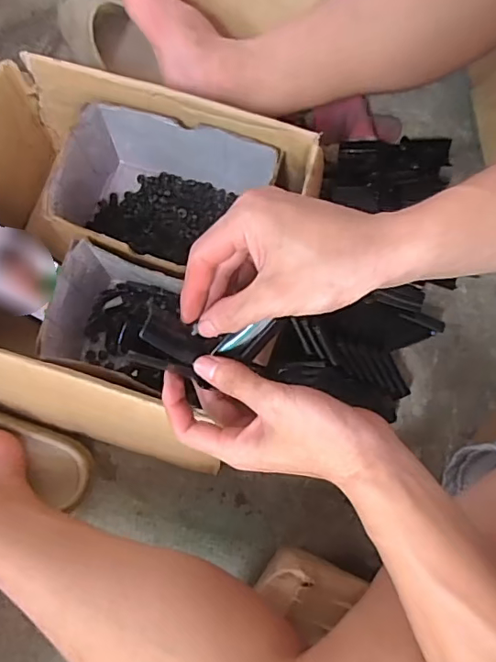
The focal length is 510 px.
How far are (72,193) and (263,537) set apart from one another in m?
0.417

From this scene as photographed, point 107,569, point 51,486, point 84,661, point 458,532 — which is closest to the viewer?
point 458,532

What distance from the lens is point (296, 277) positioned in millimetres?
301

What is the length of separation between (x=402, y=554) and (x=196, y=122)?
0.440 meters

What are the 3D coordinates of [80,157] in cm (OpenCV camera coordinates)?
(-17.8, -17.9, 54.8)

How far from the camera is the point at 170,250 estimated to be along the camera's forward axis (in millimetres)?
586

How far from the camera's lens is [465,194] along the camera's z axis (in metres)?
0.303

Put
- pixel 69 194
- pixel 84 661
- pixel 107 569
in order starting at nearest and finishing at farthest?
pixel 84 661
pixel 107 569
pixel 69 194

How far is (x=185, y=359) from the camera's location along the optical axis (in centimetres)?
34.5

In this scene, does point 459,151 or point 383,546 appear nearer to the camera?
point 383,546

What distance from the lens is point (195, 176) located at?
611 millimetres

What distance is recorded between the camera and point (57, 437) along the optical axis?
506 millimetres

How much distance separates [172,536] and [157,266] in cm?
27.5

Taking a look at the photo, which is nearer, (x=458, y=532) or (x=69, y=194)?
(x=458, y=532)

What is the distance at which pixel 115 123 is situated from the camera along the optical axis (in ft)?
1.829

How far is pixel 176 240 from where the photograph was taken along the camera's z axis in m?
0.589

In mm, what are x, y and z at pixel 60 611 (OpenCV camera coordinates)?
(-142, 212, 360)

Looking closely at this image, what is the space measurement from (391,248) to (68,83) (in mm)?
421

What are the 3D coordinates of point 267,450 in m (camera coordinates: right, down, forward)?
(0.011, 0.077, 0.319)

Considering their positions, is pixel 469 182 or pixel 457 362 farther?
pixel 457 362

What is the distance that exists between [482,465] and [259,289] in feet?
1.062

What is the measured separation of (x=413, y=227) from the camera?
0.974ft

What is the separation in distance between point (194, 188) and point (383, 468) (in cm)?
42.2
